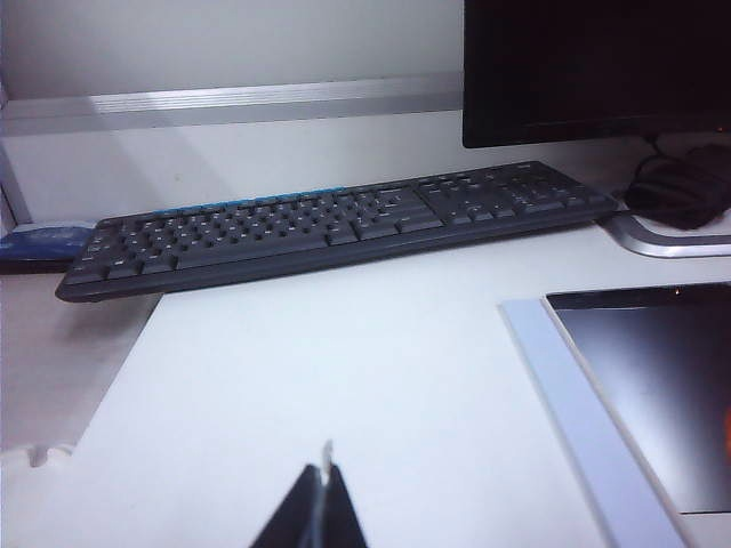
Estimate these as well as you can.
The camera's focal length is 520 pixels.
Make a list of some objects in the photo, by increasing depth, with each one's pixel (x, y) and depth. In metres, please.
1. black monitor: [557, 70], 0.377 m
2. black keyboard: [258, 239], 0.412 m
3. black cable bundle: [692, 191], 0.429 m
4. blue plastic packet: [43, 247], 0.505 m

